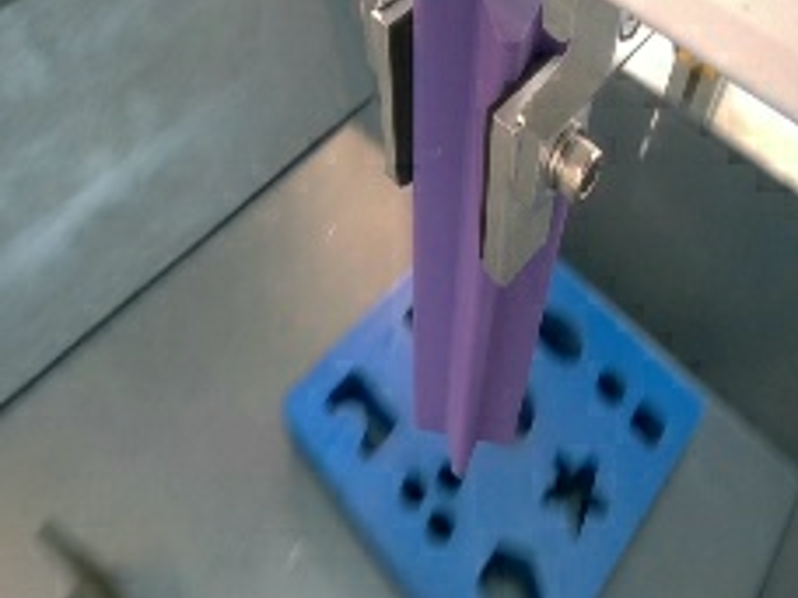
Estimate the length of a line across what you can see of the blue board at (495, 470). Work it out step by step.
Physical size ≈ 23.5 cm
Edge pixels: (391, 572), (638, 334)
Size in the image = √((638 - 391)² + (572 - 334)²) = 343 px
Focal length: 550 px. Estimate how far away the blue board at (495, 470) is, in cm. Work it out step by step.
Depth = focal length × physical size / size in the image = 550 × 23.5 / 343 = 37.7 cm
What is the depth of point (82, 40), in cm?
47.8
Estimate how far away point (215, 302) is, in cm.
50.3
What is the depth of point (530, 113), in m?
0.107
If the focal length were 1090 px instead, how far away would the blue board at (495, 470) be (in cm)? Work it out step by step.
Depth = focal length × physical size / size in the image = 1090 × 23.5 / 343 = 74.7 cm
